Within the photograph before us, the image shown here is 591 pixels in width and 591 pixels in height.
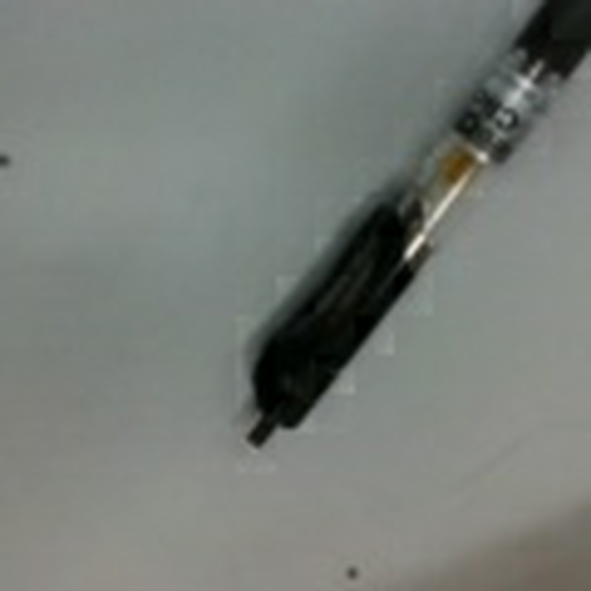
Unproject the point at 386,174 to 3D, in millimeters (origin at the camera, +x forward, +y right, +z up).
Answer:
(148, 13, 29)

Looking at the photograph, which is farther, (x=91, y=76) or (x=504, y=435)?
(x=504, y=435)

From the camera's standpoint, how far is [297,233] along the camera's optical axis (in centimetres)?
15.2

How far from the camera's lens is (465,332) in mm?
162

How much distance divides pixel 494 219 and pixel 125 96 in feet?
0.25

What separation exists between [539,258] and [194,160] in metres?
0.07

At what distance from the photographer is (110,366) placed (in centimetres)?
16.2

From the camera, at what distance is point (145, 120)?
0.469 feet

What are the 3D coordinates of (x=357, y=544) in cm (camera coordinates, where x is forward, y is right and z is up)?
(18.2, 0.9, -5.5)

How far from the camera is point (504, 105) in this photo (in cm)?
13.4

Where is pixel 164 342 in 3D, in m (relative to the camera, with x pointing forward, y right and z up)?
(0.161, -0.033, -0.005)

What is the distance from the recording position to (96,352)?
161 millimetres

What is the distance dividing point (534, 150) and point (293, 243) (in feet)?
0.17

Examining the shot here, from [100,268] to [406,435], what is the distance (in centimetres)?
7.7

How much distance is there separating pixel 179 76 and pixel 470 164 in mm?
56

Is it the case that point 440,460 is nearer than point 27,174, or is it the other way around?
point 27,174

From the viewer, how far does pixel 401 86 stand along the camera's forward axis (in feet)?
0.47

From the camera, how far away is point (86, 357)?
161mm

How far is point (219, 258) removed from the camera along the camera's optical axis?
154 mm

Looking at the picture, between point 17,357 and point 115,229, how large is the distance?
36 mm

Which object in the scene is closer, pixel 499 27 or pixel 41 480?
pixel 499 27
